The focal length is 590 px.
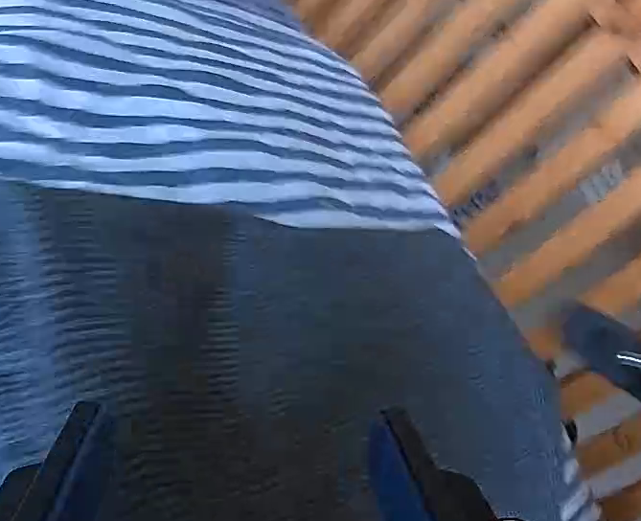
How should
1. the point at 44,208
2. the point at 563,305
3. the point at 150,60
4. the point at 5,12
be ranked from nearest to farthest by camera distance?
the point at 44,208 < the point at 5,12 < the point at 150,60 < the point at 563,305

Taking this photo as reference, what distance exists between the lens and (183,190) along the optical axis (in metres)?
0.309

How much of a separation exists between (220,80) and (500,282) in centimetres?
28.9

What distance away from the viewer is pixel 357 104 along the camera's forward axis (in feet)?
1.791

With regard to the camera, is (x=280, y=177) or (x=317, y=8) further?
(x=317, y=8)

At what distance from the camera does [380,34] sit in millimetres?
577

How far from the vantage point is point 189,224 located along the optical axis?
11.00 inches

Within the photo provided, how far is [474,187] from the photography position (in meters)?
0.514

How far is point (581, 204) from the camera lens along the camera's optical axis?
45.2 cm

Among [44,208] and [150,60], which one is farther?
[150,60]

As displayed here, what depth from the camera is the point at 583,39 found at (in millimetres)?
438

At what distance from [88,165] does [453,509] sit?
0.808 feet

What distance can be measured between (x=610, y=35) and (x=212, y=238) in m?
0.371

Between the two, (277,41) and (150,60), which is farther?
(277,41)

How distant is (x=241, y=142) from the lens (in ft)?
1.236

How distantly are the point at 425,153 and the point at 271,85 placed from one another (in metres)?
0.168

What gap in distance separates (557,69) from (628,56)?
0.214 ft

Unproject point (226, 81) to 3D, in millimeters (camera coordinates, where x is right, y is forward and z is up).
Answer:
(-68, 415, 132)

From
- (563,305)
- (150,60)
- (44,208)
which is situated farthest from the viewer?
(563,305)

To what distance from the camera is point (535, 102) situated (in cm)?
47.0

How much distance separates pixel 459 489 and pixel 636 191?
1.344 feet

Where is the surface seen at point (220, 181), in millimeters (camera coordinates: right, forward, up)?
(-58, 336, 46)

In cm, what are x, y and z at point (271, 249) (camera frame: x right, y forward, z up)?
(-2.5, 30.6, 0.6)
